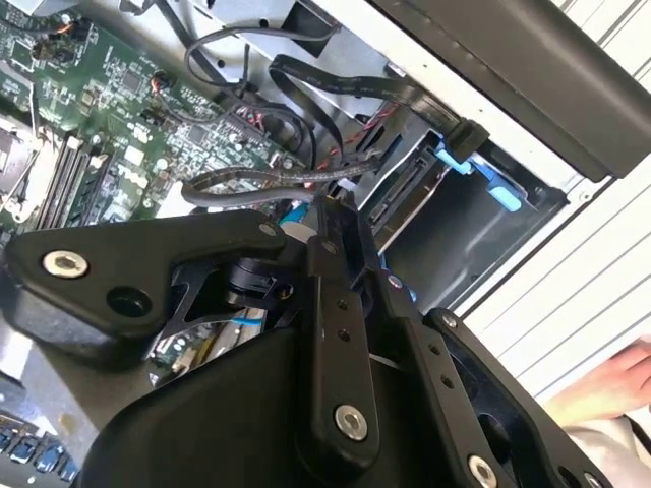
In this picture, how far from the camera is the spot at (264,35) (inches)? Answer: 8.3 in
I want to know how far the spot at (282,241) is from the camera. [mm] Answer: 111 mm
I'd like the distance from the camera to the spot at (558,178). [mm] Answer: 167 mm
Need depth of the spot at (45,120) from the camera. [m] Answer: 0.319 m
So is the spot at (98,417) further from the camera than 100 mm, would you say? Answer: No
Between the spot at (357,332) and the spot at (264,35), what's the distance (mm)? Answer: 182 mm
